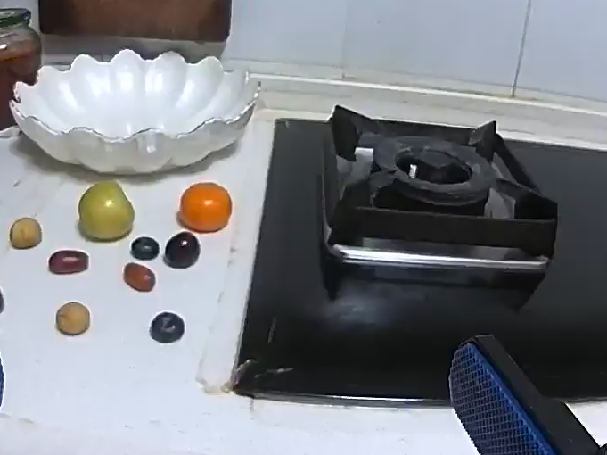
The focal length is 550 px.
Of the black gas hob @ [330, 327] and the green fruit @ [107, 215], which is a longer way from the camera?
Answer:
green fruit
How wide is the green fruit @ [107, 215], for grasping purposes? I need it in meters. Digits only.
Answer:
0.046
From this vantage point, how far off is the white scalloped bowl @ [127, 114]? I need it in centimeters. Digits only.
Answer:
68.6
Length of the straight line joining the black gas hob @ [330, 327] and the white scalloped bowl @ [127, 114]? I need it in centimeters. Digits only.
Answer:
41.8
